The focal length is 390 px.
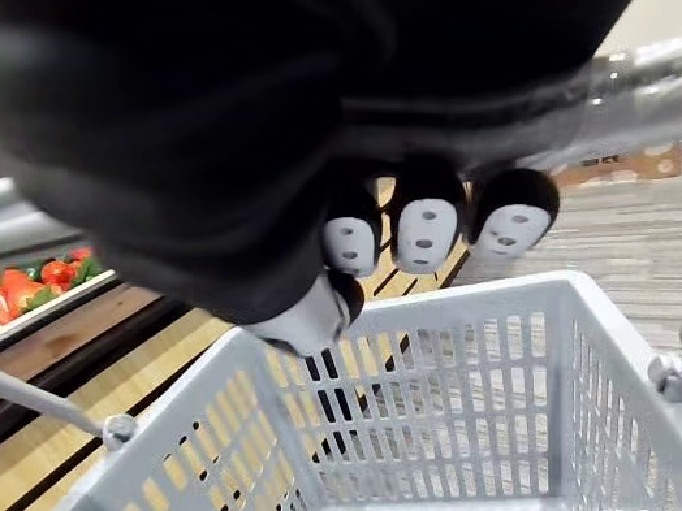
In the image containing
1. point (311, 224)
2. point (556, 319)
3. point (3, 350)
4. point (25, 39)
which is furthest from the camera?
point (3, 350)

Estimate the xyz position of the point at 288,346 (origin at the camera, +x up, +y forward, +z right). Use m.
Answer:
(-0.023, 0.098, -0.013)

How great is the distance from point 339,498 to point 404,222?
0.365m

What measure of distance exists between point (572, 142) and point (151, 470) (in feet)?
0.819

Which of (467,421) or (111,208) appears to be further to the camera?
(467,421)

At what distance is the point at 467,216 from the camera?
0.085 m

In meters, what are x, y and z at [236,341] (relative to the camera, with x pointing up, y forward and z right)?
(-0.067, 0.303, -0.081)

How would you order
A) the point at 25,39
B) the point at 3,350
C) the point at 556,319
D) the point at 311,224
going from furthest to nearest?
the point at 3,350
the point at 556,319
the point at 311,224
the point at 25,39

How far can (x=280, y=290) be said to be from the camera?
0.242 ft

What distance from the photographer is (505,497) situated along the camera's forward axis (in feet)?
1.040

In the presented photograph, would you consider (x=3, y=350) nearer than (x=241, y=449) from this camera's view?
No

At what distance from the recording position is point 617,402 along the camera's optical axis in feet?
0.562

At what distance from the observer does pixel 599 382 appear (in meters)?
0.203

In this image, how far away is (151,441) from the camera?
22.0cm

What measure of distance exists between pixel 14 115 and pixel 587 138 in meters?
0.078

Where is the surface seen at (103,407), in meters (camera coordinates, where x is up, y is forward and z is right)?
(-0.211, 0.537, -0.328)

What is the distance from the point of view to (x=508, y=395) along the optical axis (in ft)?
0.980

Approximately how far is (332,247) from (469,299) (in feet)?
0.729

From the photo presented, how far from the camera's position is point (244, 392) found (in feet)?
0.989

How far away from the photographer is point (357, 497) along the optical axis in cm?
35.3

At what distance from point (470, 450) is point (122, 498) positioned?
0.829 feet

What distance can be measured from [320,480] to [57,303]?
45.1cm
